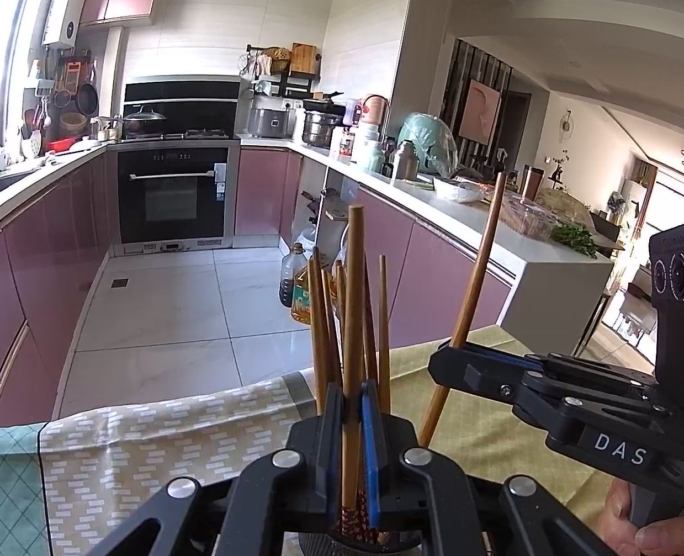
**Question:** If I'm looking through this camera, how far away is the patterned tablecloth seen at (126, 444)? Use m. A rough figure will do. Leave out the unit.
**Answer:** 0.2

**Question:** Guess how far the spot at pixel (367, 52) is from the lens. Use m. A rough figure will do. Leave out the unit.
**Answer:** 1.8

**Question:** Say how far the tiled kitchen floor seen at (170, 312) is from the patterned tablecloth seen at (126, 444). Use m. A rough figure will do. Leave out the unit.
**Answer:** 1.6

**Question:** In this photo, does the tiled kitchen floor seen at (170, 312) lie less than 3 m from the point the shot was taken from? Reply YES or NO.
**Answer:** YES.

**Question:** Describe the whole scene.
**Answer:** A black gripper holds a wooden chopstick above a dark container with more chopsticks standing in it, on a table covered with a patterned cloth. A second black gripper on the right, marked DAS and held by a hand, is beside another chopstick. Behind them is a kitchen with pink cabinets, white counters, a black oven and a pale tiled floor.

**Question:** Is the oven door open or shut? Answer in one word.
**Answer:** Shut

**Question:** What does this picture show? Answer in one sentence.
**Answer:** It shows two black grippers handling wooden chopsticks over a cloth-covered table in a kitchen with pink cabinets.

